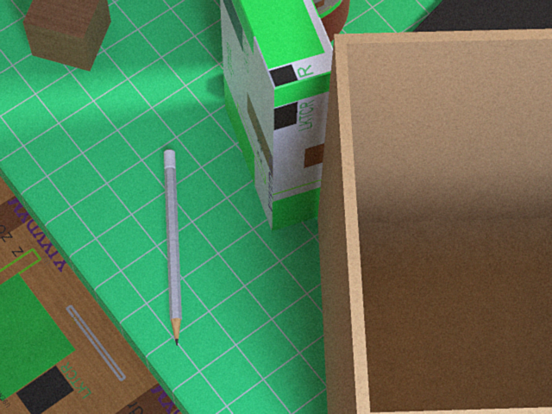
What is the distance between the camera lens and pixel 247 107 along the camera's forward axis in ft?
2.718

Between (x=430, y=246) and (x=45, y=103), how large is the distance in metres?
0.271

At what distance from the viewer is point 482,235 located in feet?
2.903

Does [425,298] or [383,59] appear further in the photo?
[425,298]

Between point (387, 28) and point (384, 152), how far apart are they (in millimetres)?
179

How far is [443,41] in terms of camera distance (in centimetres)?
69.2

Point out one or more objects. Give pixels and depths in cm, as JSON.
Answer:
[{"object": "cube", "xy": [67, 30], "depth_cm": 90.1}]

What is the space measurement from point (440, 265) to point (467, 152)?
0.329ft

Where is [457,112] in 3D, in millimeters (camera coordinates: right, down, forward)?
(99, -51, 759)

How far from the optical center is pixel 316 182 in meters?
0.844

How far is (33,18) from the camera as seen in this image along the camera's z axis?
90.4 cm

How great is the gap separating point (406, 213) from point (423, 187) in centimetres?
3.8

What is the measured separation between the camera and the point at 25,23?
2.965 feet

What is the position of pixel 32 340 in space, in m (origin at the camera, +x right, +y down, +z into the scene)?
(-0.319, 0.175, 1.828)

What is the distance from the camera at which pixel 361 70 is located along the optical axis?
714 mm

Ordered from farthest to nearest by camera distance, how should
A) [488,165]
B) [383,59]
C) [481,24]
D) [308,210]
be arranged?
[481,24], [308,210], [488,165], [383,59]

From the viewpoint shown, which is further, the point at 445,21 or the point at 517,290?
the point at 445,21

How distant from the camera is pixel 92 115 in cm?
92.2
